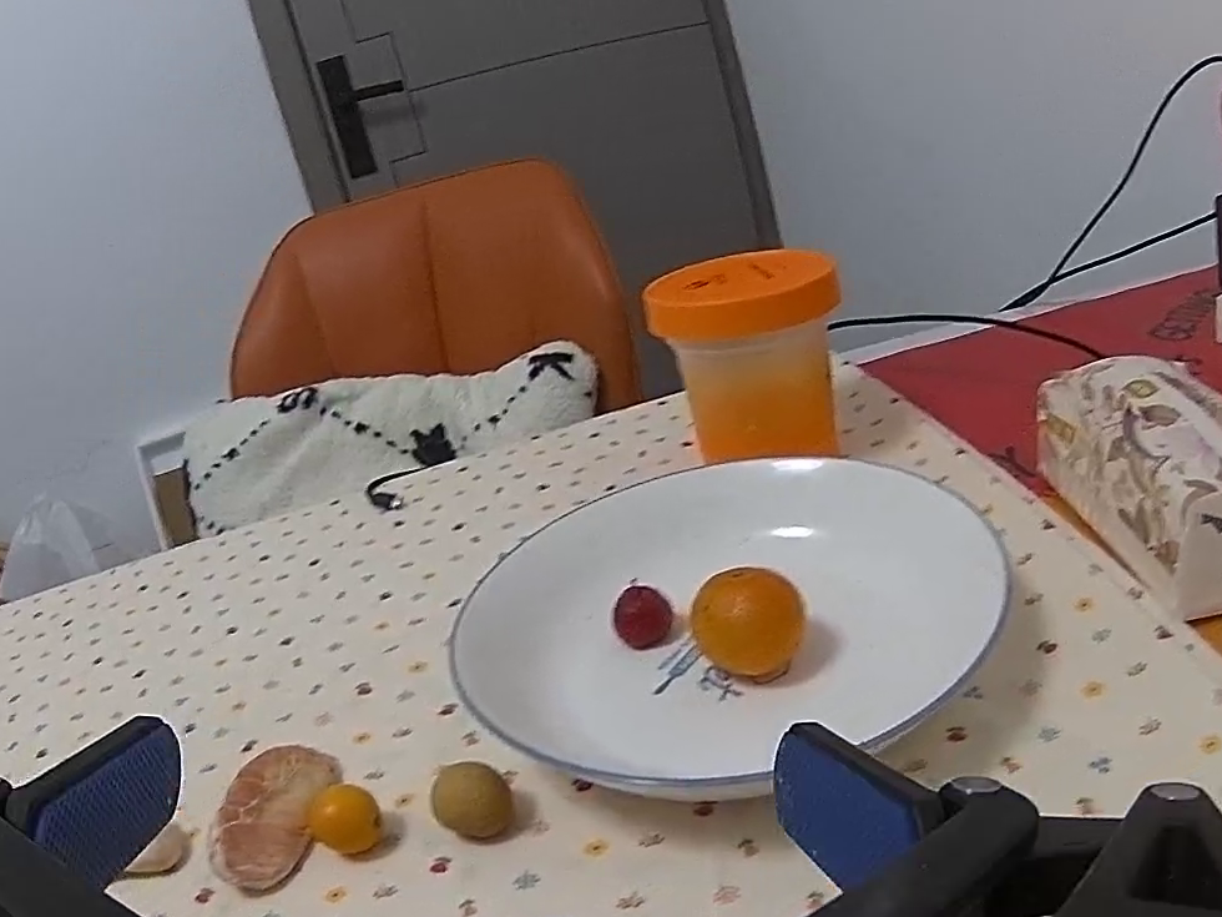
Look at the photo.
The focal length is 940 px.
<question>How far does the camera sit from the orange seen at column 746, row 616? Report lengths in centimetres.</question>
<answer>The depth is 30.5 centimetres.</answer>
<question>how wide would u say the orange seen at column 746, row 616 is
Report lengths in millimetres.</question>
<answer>Somewhere near 40 millimetres.</answer>
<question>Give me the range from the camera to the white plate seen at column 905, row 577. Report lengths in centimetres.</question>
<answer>Somewhere near 32.7 centimetres.</answer>
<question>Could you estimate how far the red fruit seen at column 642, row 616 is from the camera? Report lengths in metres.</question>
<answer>Approximately 0.351 metres.</answer>
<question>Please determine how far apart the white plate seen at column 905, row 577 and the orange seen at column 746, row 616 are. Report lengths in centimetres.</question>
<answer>About 7.6 centimetres, straight-line.</answer>
